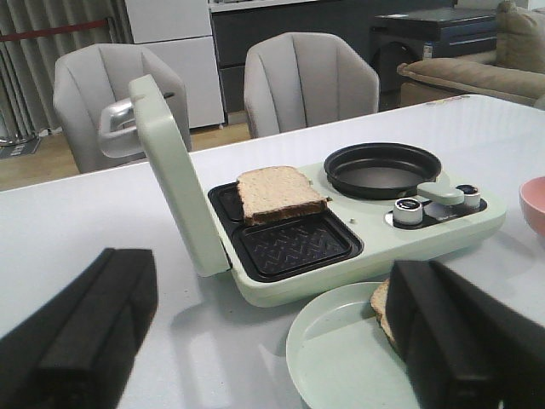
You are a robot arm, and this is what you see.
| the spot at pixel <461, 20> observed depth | 198.8 cm |
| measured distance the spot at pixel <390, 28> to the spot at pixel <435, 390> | 241.2 cm |
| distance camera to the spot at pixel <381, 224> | 49.9 cm |
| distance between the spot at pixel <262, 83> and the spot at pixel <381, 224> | 97.4 cm |
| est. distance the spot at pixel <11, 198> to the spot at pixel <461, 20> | 199.2 cm |
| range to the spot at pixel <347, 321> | 43.8 cm |
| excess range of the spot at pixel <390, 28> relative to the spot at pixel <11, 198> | 144.1 cm |
